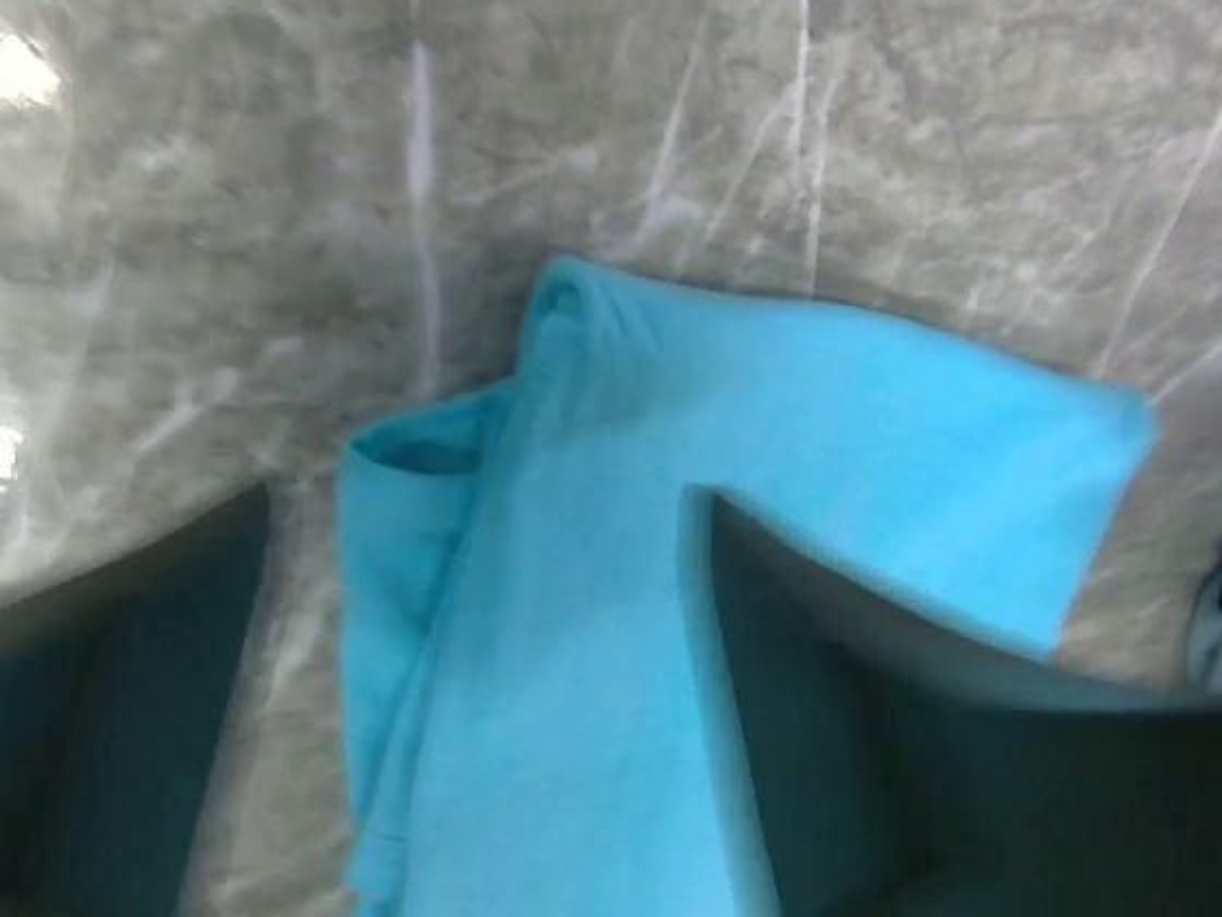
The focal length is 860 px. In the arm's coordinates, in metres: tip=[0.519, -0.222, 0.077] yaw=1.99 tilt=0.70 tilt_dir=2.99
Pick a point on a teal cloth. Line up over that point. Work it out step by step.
Teal cloth: at (540, 719)
Where the gripper would land: (395, 406)
Error right in the image ≈ 0.029 m
Error up in the image ≈ -0.082 m
Image right, in the arm's axes = (cos(yaw), sin(yaw)) = (cos(1.99), sin(1.99)) = (-0.407, 0.913)
Image up, in the arm's axes = (-sin(yaw), cos(yaw)) = (-0.913, -0.407)
Move = error right × image right + error up × image up = 0.029 × (-0.407, 0.913) + (-0.082) × (-0.913, -0.407) = (0.063, 0.060) m
New position = tip + move = (0.519, -0.222) + (0.063, 0.060) = (0.582, -0.162) m
Distance to move = √(0.063² + 0.060²) = 0.087 m
Lined up to begin with (within 0.02 m)? 0.087 ≥ 0.02, so no
